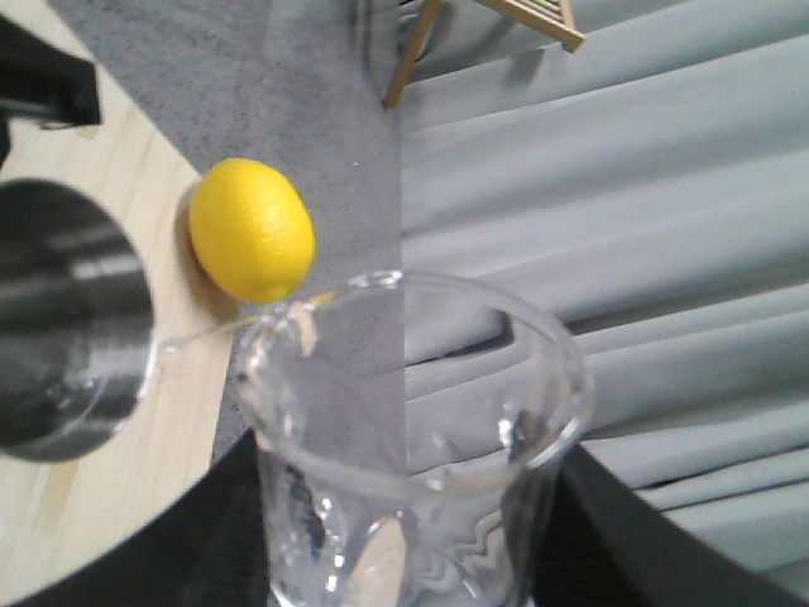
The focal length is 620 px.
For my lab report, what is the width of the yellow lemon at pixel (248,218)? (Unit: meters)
0.065m.
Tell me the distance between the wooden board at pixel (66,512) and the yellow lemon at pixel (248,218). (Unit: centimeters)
15.8cm.
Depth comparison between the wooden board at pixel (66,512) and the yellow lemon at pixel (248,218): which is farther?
The yellow lemon.
